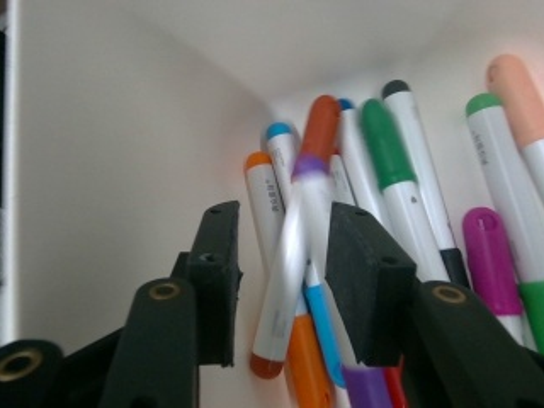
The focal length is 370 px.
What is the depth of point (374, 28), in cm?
16.0
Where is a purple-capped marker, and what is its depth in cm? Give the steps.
Pixel: (485, 233)
Edges: (473, 281), (514, 272)
Size in pixels = sqrt((514 - 473)^2 + (281 - 272)^2) = 42 px
True size: about 1.7 cm
Distance from the camera = focal length * true size / size in pixels = 370 * 1.7 / 42 = 15.0 cm
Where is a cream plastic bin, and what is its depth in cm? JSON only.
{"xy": [153, 84], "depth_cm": 12.9}
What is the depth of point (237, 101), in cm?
18.2
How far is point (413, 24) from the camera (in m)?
0.161
